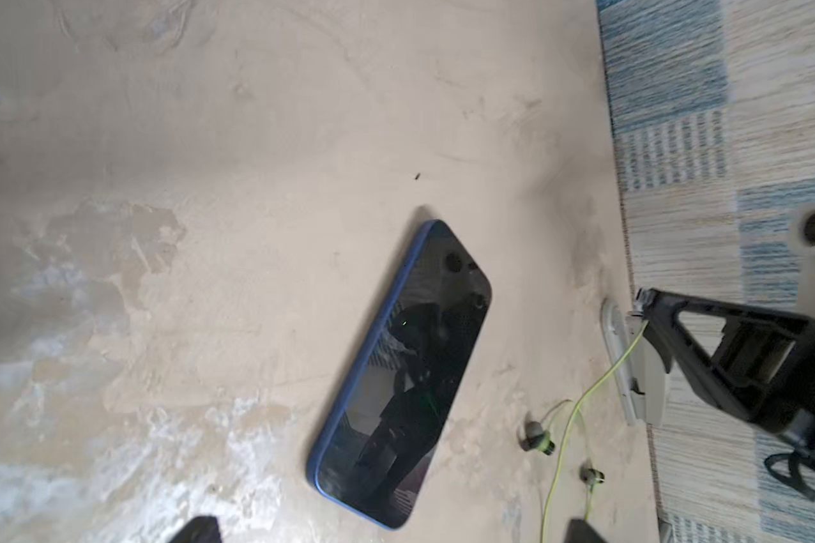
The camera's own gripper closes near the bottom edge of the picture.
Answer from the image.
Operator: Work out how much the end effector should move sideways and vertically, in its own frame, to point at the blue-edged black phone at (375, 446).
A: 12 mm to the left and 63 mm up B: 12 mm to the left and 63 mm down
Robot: B
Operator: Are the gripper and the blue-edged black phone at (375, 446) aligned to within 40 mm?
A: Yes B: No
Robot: B
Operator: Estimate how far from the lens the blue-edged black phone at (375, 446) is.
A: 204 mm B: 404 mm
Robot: A
